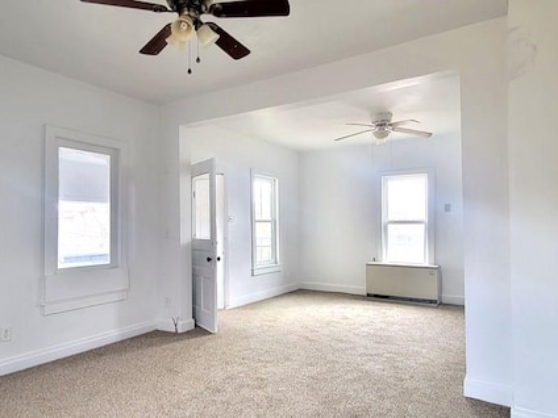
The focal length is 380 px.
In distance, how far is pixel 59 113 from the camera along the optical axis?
3.74 meters

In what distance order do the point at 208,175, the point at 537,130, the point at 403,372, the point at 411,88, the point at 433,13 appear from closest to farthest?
the point at 537,130 < the point at 433,13 < the point at 403,372 < the point at 411,88 < the point at 208,175

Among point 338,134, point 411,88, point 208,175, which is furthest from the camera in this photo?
point 338,134

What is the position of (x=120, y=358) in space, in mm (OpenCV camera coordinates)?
(-1435, 1361, 3563)

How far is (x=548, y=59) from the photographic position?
203 cm

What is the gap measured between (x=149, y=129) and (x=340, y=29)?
270 cm

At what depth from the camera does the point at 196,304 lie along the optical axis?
15.0 ft

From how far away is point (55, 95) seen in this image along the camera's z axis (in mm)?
3705

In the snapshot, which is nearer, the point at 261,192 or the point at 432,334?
the point at 432,334

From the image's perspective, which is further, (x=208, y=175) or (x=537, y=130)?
(x=208, y=175)

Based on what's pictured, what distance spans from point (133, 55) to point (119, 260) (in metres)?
2.12

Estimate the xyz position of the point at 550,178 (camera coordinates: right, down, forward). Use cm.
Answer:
(152, -17, 204)

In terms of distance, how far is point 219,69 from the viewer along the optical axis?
3484 millimetres

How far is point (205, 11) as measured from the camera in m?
2.10

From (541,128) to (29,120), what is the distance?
3969 millimetres

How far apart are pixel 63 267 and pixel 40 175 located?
884 millimetres

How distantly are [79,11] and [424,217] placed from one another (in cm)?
519

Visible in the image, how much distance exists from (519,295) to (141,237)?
372 centimetres

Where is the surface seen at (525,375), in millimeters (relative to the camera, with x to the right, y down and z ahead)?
(1425, 960, 2113)

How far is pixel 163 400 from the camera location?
2.67 m

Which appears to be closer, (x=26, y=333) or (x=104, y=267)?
(x=26, y=333)

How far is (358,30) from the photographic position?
9.06 feet

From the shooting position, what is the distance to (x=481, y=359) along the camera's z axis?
258cm
